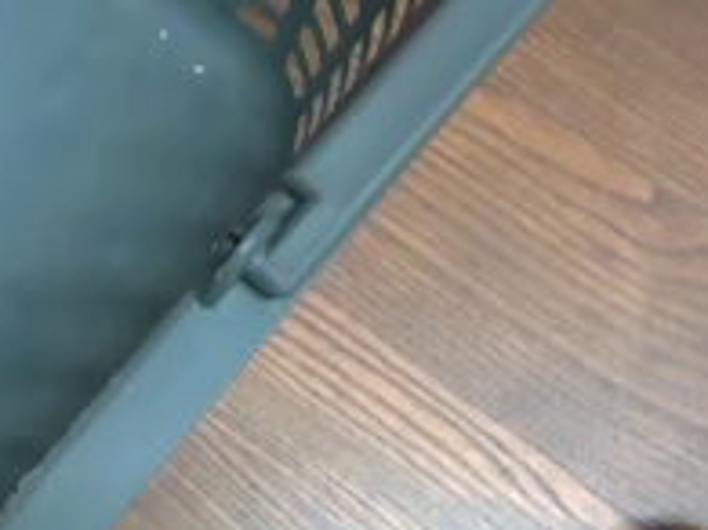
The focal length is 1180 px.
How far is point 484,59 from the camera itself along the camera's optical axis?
0.211 m

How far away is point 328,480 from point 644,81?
220 millimetres

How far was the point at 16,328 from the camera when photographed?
0.455 metres

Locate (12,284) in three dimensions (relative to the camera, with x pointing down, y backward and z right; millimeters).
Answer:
(9, -459, -135)

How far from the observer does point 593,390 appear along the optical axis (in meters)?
0.516

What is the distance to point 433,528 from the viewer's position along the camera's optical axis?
49.1cm

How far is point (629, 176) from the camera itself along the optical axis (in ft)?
1.771

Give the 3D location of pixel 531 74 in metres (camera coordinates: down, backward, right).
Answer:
(-0.082, -0.543, 0.073)

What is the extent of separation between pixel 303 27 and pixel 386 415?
0.524ft

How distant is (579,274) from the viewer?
52.6 cm

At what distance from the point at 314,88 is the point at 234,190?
0.169ft

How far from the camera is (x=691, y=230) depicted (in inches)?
21.21

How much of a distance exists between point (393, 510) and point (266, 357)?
0.253 feet

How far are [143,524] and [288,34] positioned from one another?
0.202 meters

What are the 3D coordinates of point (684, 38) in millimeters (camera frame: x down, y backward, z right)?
(-98, -559, 137)

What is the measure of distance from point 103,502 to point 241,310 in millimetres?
39

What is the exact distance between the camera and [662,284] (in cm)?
53.1

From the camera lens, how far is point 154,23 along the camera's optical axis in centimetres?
49.4
